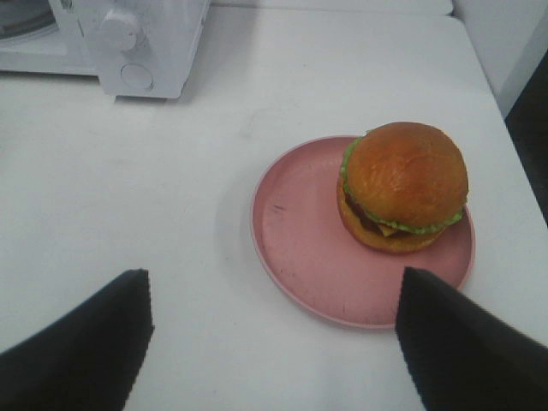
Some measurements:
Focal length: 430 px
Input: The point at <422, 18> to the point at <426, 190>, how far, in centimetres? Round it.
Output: 46
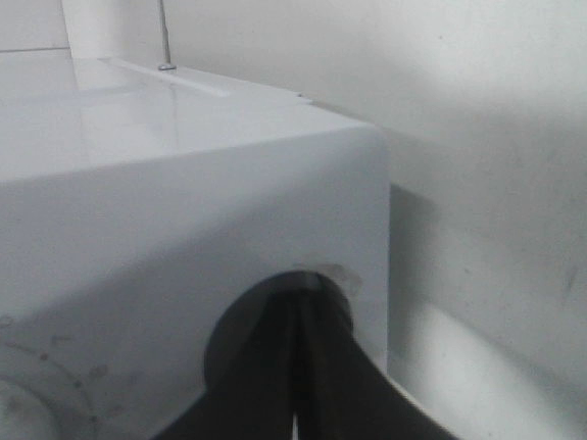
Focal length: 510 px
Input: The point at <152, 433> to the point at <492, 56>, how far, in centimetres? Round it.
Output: 10
